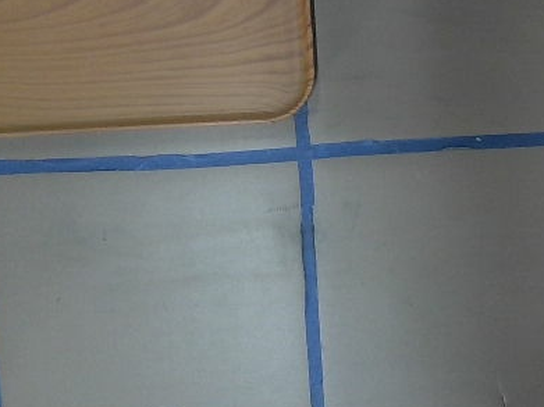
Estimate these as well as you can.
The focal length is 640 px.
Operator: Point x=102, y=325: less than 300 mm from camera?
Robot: no
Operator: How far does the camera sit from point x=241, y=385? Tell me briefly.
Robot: Its depth is about 485 mm.
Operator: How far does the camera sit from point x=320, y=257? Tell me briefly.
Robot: 465 mm, roughly.
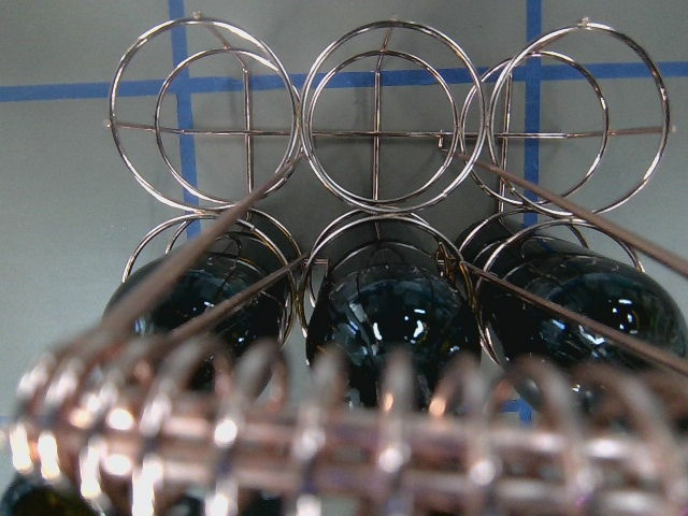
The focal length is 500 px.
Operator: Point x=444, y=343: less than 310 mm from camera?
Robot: yes
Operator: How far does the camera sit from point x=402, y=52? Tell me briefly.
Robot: Its depth is about 330 mm.
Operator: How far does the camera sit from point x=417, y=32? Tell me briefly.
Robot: 328 mm, roughly.
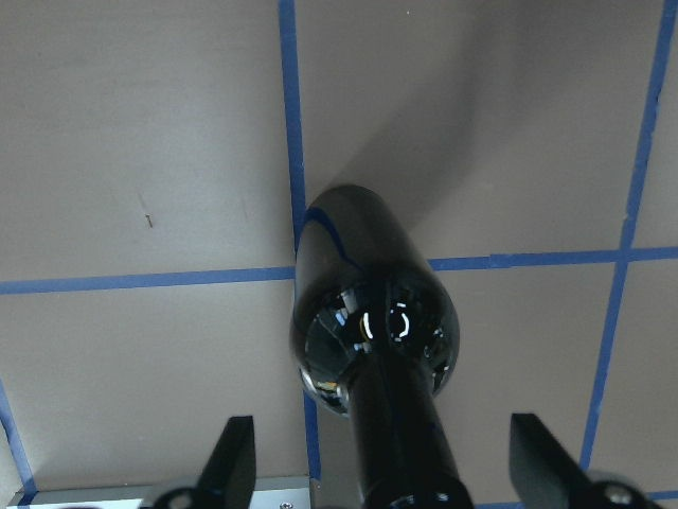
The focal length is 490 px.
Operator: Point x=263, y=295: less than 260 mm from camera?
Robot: no
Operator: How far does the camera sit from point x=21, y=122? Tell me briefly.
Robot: Its depth is about 307 mm.
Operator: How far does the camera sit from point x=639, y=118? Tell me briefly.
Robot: 330 mm, roughly.
